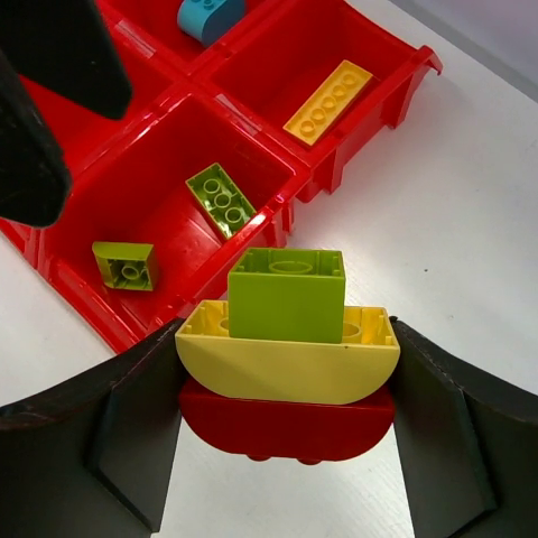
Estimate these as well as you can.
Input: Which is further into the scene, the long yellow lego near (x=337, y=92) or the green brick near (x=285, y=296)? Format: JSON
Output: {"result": "long yellow lego"}
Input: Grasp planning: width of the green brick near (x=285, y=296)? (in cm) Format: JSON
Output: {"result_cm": 3}
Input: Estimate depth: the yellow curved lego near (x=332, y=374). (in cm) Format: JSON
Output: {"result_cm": 12}
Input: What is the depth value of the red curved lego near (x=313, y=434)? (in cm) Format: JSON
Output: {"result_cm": 13}
